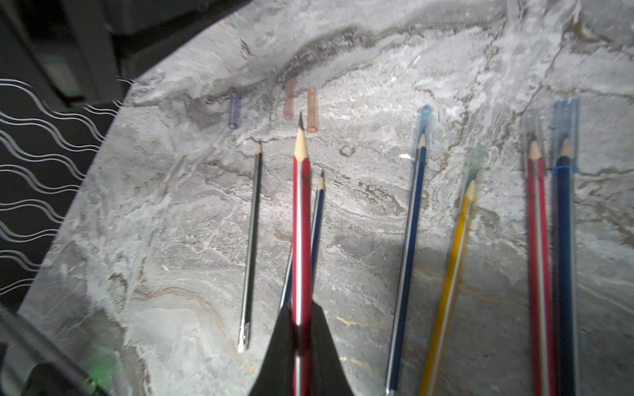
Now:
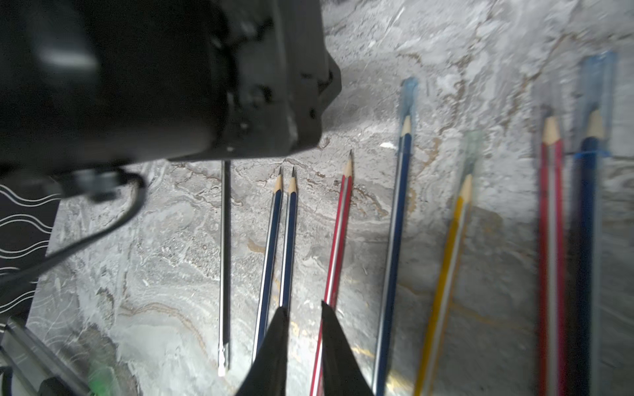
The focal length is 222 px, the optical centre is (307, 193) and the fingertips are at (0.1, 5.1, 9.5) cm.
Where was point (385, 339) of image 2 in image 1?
[402, 316]
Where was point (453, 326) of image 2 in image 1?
[460, 303]
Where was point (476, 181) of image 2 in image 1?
[479, 187]
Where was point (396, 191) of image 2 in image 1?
[413, 192]
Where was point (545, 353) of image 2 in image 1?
[537, 323]
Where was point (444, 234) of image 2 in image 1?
[453, 227]
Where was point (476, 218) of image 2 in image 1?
[478, 215]
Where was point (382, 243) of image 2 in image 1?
[399, 234]
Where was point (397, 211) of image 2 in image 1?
[414, 208]
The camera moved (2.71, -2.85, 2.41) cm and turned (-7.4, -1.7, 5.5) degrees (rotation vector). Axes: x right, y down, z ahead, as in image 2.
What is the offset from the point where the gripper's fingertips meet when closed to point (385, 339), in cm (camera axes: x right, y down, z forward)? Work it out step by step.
In image 1: (402, 316)
Lens distortion: small
With the camera's turn undone = (402, 316) rotated by (7.4, 1.7, -5.5) degrees = (414, 273)
Parallax in y = 273 - 339 = -66 px
Pixels from centre = 273 - 193 = 80 px
Depth = (focal length * move down - pixels from centre * move ahead) / parallax = (222 * (-2.85) - 80 * 2.41) / (-66) = (-632.7 - 192.8) / (-66) = -825.5 / (-66) = 12.5 cm
Right of the camera ≈ 4.4 cm
Down from the camera ≈ 7.7 cm
From the fingertips = (right, down, depth) - fingertips = (4.4, 7.7, 12.5) - (0.1, 5.1, 9.5) = (4.3, 2.6, 3.0) cm
If I closed now, would that point be between the fingertips? no
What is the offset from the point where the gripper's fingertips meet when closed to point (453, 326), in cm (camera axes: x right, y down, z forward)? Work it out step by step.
In image 1: (460, 303)
Lens distortion: small
With the camera's turn undone = (460, 303) rotated by (7.4, 1.7, -5.5) degrees = (470, 257)
Parallax in y = 257 - 326 = -69 px
Pixels from centre = 257 - 193 = 64 px
Depth = (focal length * move down - pixels from centre * move ahead) / parallax = (222 * (-2.85) - 64 * 2.41) / (-69) = (-632.7 - 154.24) / (-69) = -786.94 / (-69) = 11.4 cm
Right of the camera ≈ 7.5 cm
Down from the camera ≈ 6.4 cm
From the fingertips = (right, down, depth) - fingertips = (7.5, 6.4, 11.4) - (0.1, 5.1, 9.5) = (7.4, 1.3, 1.9) cm
If I closed now, would that point be between the fingertips? no
